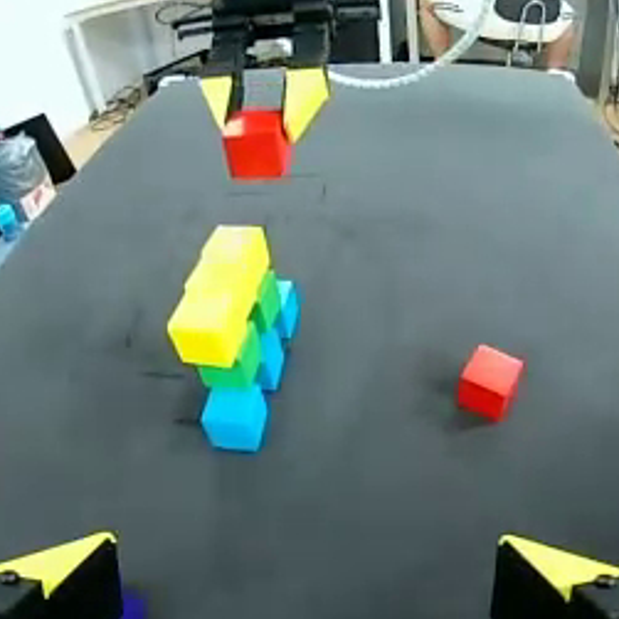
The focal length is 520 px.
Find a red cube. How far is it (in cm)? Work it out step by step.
Location: (491, 378)
Endpoints: (475, 413), (501, 352)
Apparent size = sqrt((501 - 475)**2 + (413 - 352)**2) = 66 px
True size ~ 4.1 cm
Depth = focal length * true size / apparent size = 520 * 4.1 / 66 = 32.3 cm
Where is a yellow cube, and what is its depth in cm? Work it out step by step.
Location: (208, 329)
Endpoints: (190, 364), (227, 291)
Apparent size = sqrt((227 - 190)**2 + (364 - 291)**2) = 82 px
True size ~ 4.5 cm
Depth = focal length * true size / apparent size = 520 * 4.5 / 82 = 28.5 cm
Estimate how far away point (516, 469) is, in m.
0.287
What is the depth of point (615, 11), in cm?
184.2
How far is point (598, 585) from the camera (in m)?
0.070
